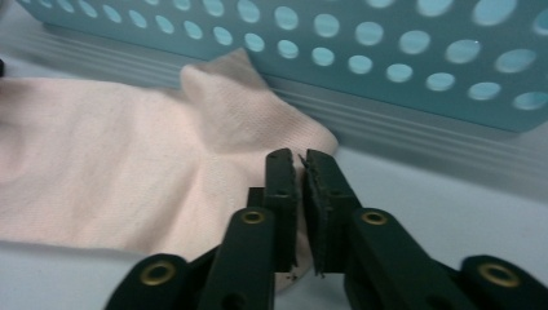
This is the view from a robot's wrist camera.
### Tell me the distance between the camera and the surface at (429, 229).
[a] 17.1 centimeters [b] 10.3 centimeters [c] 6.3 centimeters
b

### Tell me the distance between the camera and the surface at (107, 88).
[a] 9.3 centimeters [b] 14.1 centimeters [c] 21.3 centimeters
b

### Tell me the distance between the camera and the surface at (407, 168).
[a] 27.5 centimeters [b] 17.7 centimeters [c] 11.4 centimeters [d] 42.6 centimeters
c

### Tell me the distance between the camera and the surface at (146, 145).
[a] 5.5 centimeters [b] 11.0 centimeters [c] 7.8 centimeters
b

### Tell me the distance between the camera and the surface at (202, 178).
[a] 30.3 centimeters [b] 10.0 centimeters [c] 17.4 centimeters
b

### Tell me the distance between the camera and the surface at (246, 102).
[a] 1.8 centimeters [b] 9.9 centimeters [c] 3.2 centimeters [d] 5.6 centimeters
b

